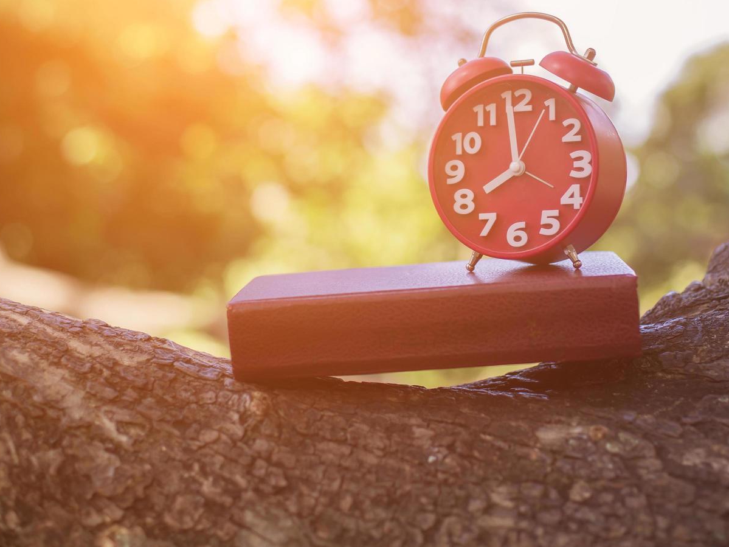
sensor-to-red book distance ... 20.0 in
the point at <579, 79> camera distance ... 20.9 in
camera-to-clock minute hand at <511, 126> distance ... 21.6 in
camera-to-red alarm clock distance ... 21.6 in
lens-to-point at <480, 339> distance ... 20.0 in
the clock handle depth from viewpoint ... 22.2 in
